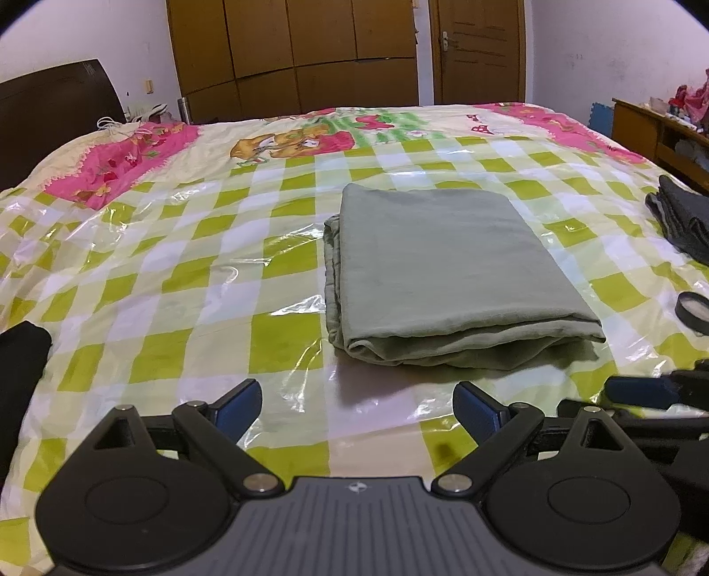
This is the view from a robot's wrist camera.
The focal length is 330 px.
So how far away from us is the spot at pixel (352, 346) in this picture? 0.190 m
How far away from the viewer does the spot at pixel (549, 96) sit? 2.154 m
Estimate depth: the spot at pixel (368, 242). 0.269 m
